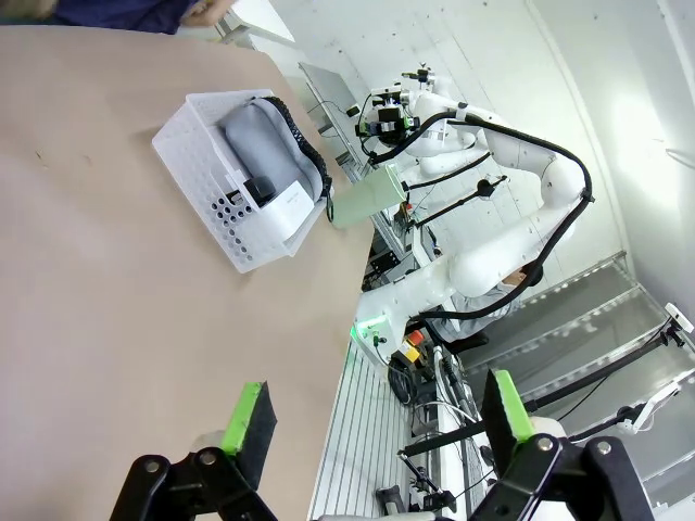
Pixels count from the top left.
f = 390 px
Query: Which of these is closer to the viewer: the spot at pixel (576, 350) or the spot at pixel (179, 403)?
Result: spot at pixel (179, 403)
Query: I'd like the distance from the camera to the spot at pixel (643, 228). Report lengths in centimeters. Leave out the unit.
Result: 287
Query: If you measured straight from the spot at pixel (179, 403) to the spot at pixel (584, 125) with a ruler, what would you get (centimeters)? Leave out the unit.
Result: 380
